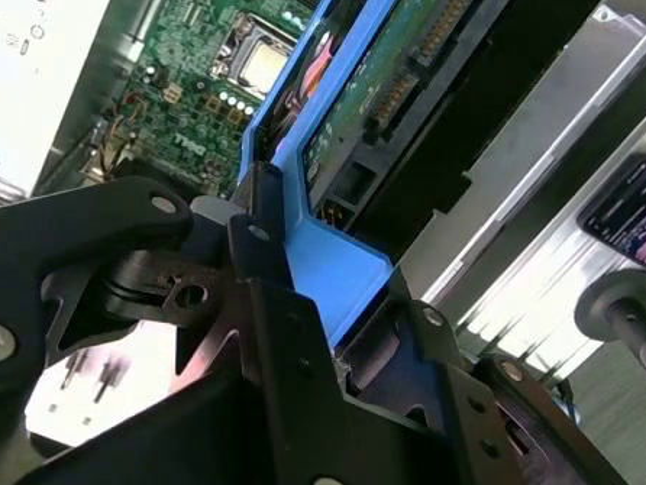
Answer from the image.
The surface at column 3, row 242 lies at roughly 7.9 cm from the camera.
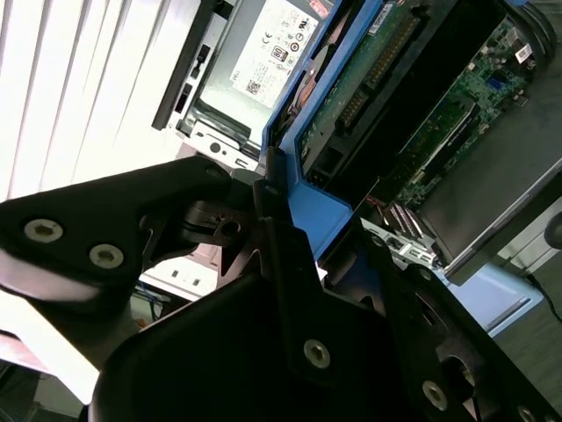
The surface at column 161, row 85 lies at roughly 28.4 cm from the camera.
